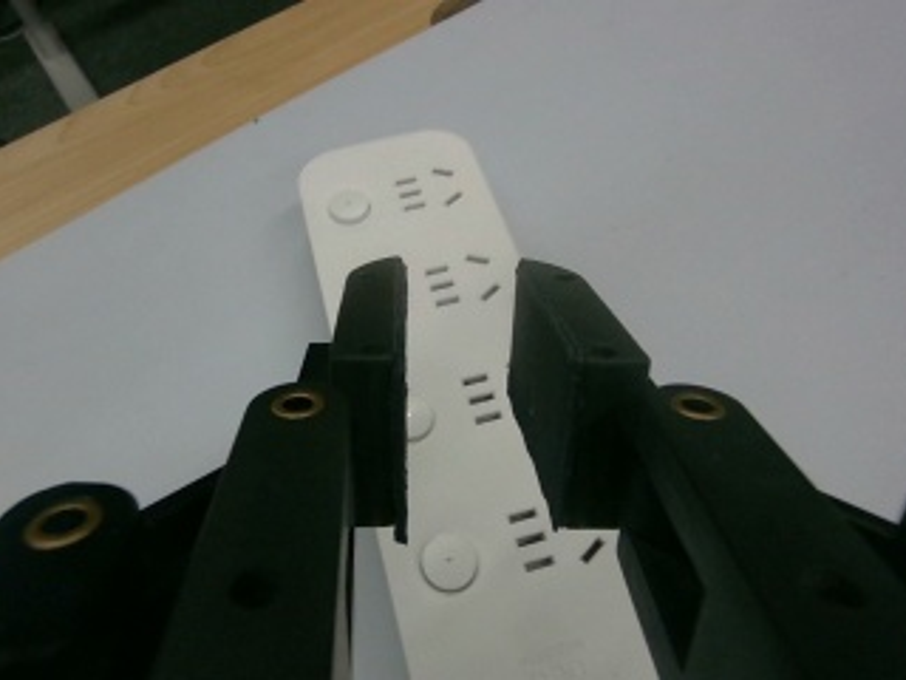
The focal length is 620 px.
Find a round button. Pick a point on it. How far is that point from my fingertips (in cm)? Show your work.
Where the fingertips would meet: pixel (472, 375), depth ≈ 11.2 cm
Round button: pixel (448, 556), depth ≈ 15.8 cm
Ahead = object depth - fingertip depth = 15.8 - 11.2 = 4.6 cm
Right of the fingertips ≈ -0.2 cm
Down from the fingertips ≈ 4.9 cm
Straight-line distance = sqrt(ahead^2 + right^2 + down^2) = sqrt(4.6^2 + (-0.2)^2 + 4.9^2) = 6.7 cm
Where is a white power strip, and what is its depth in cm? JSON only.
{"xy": [513, 610], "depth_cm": 15.1}
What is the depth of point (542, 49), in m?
0.32
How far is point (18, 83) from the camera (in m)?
1.45
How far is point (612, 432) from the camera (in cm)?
8.4
